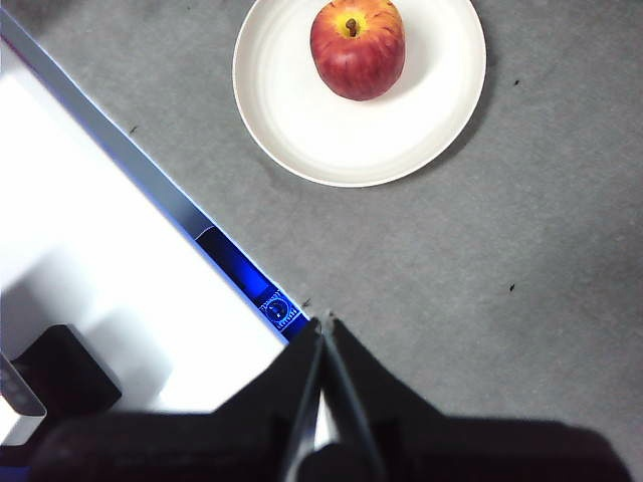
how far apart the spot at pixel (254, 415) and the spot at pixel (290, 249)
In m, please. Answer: 0.302 m
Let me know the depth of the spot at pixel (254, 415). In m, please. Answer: 0.075 m
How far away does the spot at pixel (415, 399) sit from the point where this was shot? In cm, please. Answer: 8.6 cm
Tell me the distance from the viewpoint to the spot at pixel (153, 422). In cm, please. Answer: 5.6 cm
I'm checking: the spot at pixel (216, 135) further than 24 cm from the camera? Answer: Yes
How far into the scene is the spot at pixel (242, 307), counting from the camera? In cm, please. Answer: 37.4 cm
